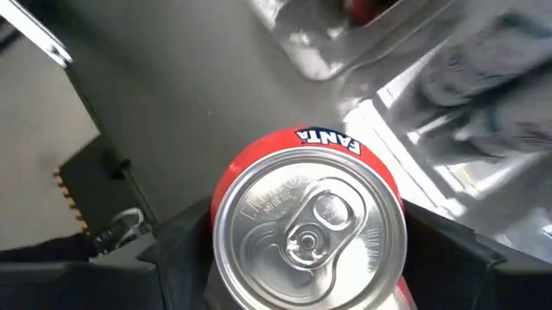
Distance from the claw tips to the Fanta can at (308, 226) is estimated at 1.1 inches.
